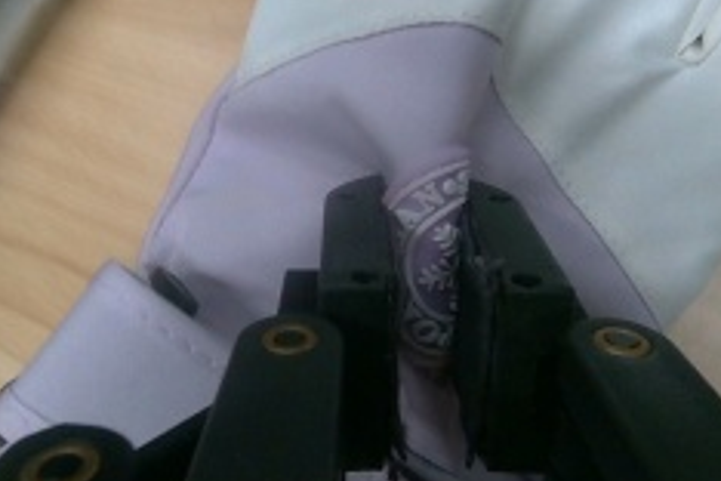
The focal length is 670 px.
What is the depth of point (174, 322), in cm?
10.2
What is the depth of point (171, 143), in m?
0.183
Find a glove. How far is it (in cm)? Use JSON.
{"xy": [562, 16], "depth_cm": 13.2}
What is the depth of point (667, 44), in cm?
13.4
